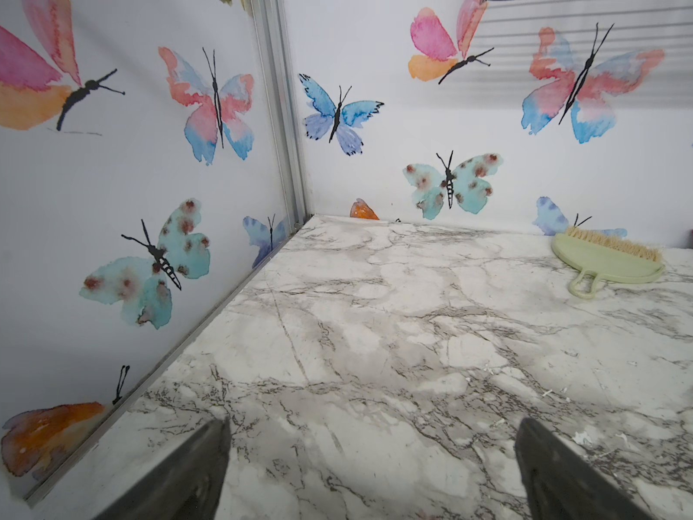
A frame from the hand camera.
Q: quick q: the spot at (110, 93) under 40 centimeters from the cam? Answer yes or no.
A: Yes.
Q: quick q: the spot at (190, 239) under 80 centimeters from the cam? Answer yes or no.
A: Yes.
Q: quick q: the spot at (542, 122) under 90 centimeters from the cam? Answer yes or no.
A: Yes.
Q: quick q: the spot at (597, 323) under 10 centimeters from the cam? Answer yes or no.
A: No.
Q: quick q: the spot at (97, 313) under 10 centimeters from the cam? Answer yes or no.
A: No.
